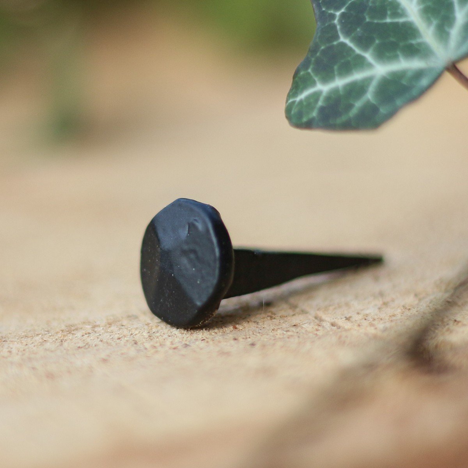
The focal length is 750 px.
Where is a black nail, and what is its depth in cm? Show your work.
Location: (211, 262)
Endpoints: (142, 264), (382, 260)
Size in pixels = sqrt((382 - 142)^2 + (264 - 260)^2) = 240 px
True size: about 2.7 cm
Distance from the camera = focal length * true size / size in pixels = 750 * 2.7 / 240 = 8.4 cm
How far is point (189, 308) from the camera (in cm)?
8.3
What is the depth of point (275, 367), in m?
0.075
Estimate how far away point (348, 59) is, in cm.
8.5
